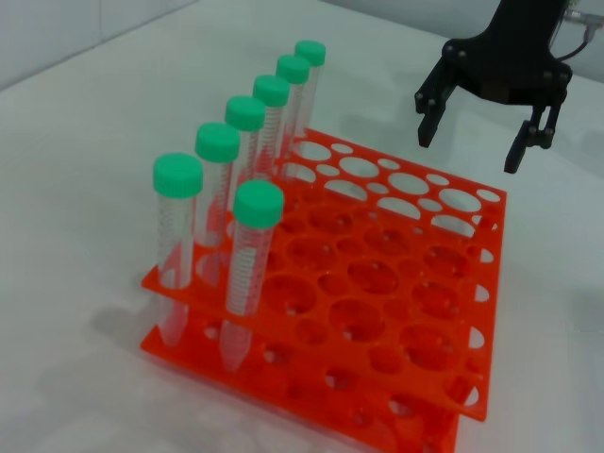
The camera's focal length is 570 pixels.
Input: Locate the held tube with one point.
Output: No held tube visible.
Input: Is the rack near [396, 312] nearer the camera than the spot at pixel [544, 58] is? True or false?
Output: True.
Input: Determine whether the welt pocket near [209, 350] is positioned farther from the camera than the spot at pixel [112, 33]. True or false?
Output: Welt pocket not found.
